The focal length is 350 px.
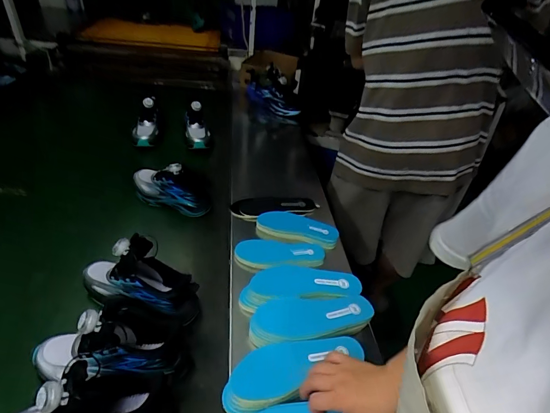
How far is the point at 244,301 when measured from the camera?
585mm

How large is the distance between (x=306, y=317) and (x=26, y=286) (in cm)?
48.9

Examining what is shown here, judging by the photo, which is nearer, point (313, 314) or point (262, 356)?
point (262, 356)

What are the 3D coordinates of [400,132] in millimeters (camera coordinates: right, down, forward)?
(314, -185, 863)

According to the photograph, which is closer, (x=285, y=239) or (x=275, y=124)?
(x=285, y=239)

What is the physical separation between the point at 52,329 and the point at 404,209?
93.8cm

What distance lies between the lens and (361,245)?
3.881 feet

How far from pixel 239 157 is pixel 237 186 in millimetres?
136

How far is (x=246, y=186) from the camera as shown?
1.400m

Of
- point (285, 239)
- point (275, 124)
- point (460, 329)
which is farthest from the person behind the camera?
point (275, 124)

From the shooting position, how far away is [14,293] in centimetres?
58.3

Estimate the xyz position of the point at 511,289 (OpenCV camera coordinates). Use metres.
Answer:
(0.139, 0.049, 0.202)

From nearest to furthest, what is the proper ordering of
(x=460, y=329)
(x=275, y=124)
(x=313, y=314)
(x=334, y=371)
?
1. (x=460, y=329)
2. (x=334, y=371)
3. (x=313, y=314)
4. (x=275, y=124)

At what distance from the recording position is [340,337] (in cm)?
51.9

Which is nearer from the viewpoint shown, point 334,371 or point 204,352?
point 334,371

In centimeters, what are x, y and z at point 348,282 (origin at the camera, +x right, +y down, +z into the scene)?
(12.9, 13.3, 60.7)

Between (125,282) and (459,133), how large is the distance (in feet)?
2.639

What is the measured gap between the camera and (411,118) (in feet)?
2.744

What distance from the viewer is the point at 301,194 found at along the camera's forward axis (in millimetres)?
1515

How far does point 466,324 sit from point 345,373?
9.33 inches

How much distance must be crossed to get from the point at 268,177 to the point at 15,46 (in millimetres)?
1055

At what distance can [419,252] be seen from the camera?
109.6cm

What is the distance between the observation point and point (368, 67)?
85.1 cm
